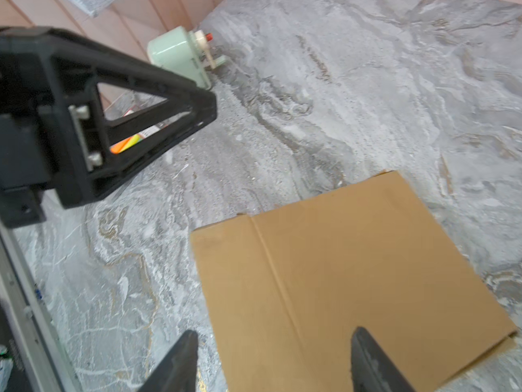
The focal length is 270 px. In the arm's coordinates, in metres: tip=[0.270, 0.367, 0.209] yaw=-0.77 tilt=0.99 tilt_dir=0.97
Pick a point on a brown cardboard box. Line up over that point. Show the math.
Brown cardboard box: pixel (342, 261)
Going straight down, the gripper lands at: (304, 344)
Error right in the image ≈ 0.028 m
Error up in the image ≈ 0.051 m
Image right, in the arm's axes = (cos(yaw), sin(yaw)) = (cos(-0.77), sin(-0.77)) = (0.718, -0.696)
Image up, in the arm's axes = (-sin(yaw), cos(yaw)) = (0.696, 0.718)
Move = error right × image right + error up × image up = 0.028 × (0.718, -0.696) + 0.051 × (0.696, 0.718) = (0.056, 0.017) m
Goal = tip + move = (0.270, 0.367) + (0.056, 0.017) = (0.326, 0.384) m
Length of the move = √(0.056² + 0.017²) = 0.059 m
Lined up before moving (within 0.02 m)? 0.059 ≥ 0.02, so no
